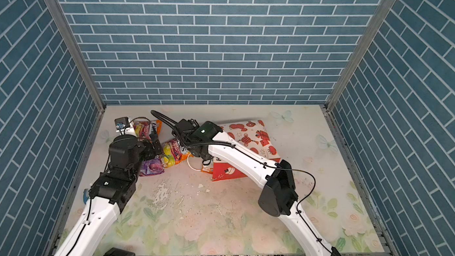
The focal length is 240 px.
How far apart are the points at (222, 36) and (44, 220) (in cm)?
95.2
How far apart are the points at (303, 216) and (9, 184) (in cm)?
82.7
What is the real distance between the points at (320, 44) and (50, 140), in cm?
113.9
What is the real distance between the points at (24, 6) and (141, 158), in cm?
62.6
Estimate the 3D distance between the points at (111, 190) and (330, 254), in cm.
60.2
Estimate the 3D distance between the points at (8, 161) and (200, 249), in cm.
64.1
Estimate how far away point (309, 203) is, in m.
0.92
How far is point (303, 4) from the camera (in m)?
0.90
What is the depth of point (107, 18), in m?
0.94
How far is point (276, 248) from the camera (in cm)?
81.3
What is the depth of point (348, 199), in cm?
93.6
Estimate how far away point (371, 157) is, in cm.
97.0
